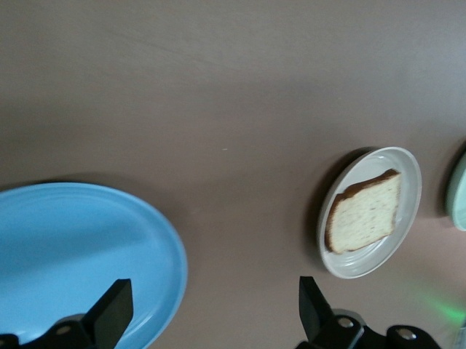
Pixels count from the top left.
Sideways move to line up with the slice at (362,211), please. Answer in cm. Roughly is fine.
19 cm to the right
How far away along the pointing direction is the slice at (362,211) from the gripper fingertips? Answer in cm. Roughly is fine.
22 cm
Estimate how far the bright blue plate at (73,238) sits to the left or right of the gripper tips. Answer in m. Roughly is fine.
0.13 m to the left
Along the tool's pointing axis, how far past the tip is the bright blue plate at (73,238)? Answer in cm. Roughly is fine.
7 cm
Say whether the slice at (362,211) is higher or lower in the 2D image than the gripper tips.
higher
